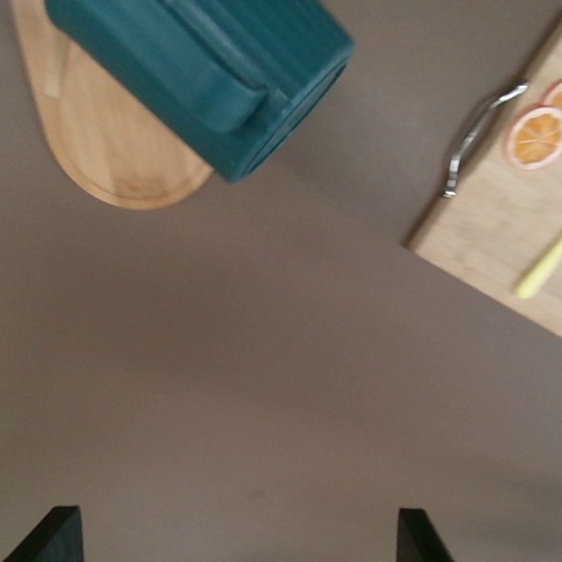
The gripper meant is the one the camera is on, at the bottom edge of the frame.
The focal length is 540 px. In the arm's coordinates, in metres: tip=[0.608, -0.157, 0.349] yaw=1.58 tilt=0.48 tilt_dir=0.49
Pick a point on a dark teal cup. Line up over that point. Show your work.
Dark teal cup: at (231, 72)
Spot straight below the gripper: (164, 216)
Error right in the image ≈ 0.019 m
Error up in the image ≈ 0.125 m
Image right, in the arm's axes = (cos(yaw), sin(yaw)) = (cos(1.58), sin(1.58)) = (-0.009, 1.000)
Image up, in the arm's axes = (-sin(yaw), cos(yaw)) = (-1.000, -0.009)
Move = error right * image right + error up * image up = 0.019 * (-0.009, 1.000) + 0.125 * (-1.000, -0.009) = (-0.125, 0.018) m
Goal = tip + move = (0.608, -0.157) + (-0.125, 0.018) = (0.483, -0.139) m
Distance to move = sqrt((-0.125)^2 + 0.018^2) = 0.126 m
Lined up before the move (within 0.02 m)? 0.126 >= 0.02, so no
